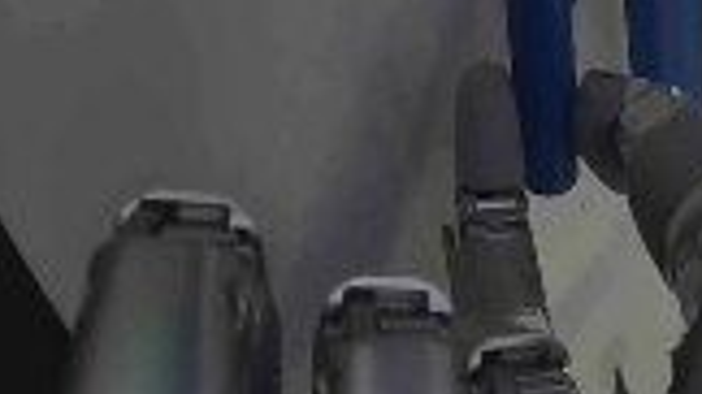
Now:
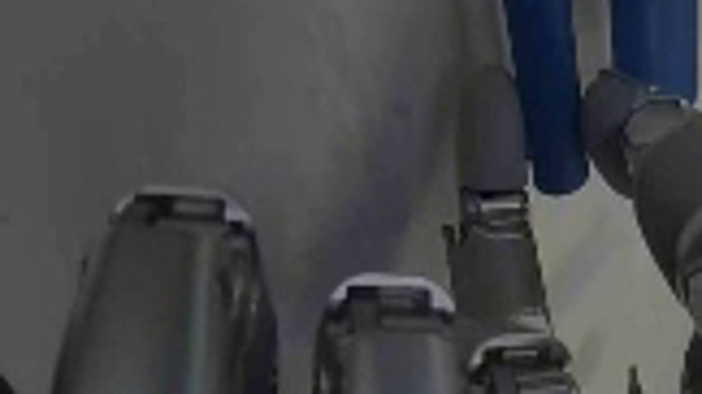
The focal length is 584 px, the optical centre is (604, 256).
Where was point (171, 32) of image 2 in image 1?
[238, 80]
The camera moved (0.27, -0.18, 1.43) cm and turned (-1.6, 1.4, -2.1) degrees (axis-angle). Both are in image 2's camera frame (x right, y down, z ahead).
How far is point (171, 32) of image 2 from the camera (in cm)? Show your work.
Match in image 1: (238, 80)
Lens distortion: too large to triangulate
Depth by eye ≈ 8.3 cm
